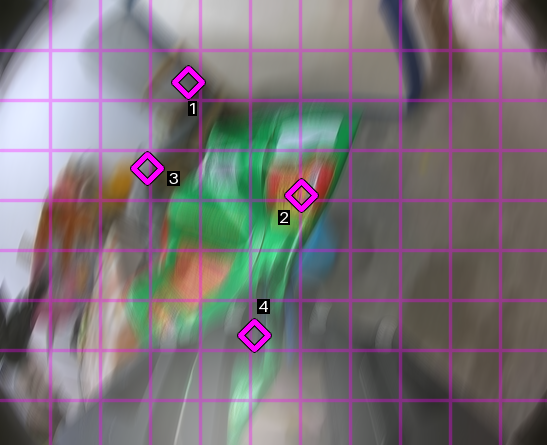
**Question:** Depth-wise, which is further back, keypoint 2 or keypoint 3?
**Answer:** keypoint 3

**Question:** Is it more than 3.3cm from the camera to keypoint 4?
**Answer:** yes

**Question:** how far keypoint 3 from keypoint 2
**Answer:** 159.6cm

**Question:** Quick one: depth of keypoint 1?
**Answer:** 130.7cm

